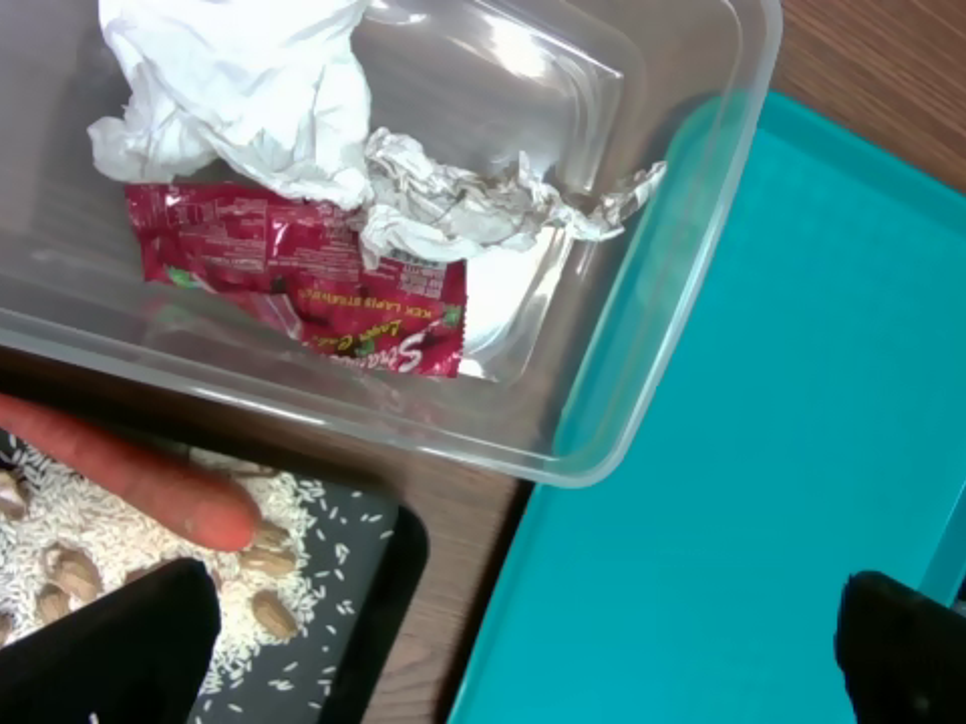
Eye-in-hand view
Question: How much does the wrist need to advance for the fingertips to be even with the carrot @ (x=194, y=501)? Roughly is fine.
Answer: That'd be 6 in.

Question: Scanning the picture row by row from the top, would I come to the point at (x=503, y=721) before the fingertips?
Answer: No.

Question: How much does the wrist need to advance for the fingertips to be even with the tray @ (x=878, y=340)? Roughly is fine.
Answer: That'd be 11 in.

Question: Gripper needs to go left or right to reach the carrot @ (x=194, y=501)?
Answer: That's left.

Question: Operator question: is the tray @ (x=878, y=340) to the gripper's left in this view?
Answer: No.

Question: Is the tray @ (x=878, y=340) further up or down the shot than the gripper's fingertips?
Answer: The tray @ (x=878, y=340) is further up in the shot.

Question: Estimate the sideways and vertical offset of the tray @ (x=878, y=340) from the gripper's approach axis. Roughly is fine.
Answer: Shift 8 in right and 3 in down.

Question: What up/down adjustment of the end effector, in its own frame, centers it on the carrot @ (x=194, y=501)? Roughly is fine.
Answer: You'd move 4 in down.

